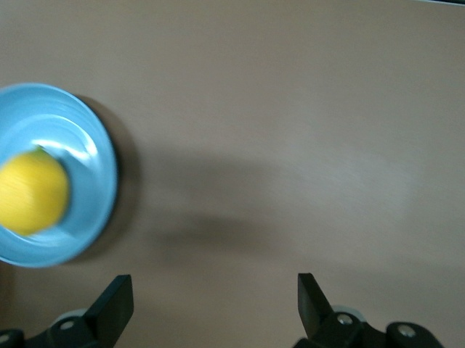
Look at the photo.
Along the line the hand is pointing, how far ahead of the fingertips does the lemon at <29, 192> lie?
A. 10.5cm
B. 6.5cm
A
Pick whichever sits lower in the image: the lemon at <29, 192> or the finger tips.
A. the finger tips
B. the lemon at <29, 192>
A
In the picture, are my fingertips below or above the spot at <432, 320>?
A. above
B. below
A
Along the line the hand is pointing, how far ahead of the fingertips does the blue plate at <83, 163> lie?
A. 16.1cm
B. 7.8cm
A
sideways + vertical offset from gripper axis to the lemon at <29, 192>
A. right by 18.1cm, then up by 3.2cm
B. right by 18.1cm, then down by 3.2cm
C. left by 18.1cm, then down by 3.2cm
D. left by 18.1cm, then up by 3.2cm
D
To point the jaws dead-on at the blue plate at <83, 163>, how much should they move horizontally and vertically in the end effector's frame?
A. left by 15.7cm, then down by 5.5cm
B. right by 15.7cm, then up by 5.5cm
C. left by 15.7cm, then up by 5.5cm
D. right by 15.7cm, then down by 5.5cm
C
